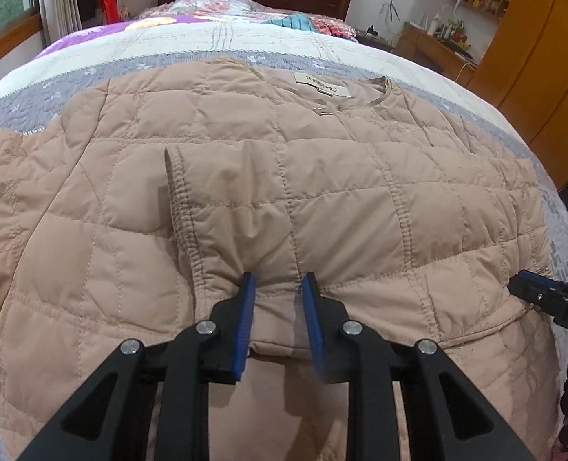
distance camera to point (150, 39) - 27.0 centimetres
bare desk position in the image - Not in this picture
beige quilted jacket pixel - (259, 182)
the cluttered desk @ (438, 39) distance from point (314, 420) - 286.7 centimetres
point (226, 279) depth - 10.5 centimetres
